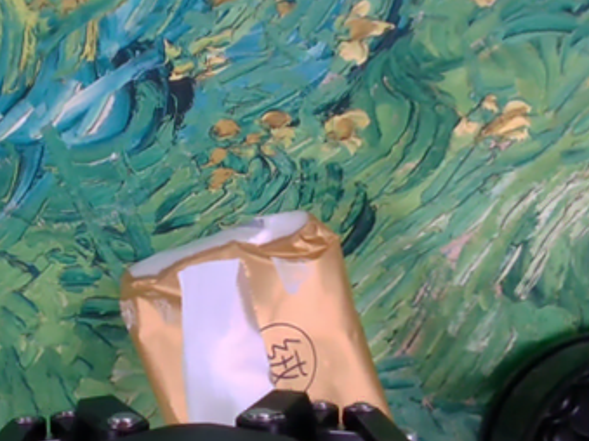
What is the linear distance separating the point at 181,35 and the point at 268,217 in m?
0.102

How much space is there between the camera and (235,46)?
0.374m

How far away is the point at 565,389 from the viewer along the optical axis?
351 millimetres

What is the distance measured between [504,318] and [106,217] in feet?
0.645

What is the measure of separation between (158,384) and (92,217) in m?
0.088

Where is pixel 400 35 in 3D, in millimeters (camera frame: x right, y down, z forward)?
(51, -89, 386)

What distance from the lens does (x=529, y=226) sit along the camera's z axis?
395 millimetres

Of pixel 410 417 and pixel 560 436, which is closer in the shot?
pixel 560 436

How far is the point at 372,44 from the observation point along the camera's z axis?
1.260 feet

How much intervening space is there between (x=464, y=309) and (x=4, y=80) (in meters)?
0.246

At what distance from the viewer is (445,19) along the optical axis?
15.32 inches

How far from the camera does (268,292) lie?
31.9 cm

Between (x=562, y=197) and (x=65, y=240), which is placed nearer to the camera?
(x=65, y=240)

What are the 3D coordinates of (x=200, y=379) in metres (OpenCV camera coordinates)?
(-0.036, 0.061, 0.299)

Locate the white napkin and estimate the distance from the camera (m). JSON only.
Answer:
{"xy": [218, 342], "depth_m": 0.303}

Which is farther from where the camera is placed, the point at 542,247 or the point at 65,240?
the point at 542,247

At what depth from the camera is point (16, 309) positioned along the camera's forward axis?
36.0 centimetres

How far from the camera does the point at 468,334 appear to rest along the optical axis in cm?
39.1
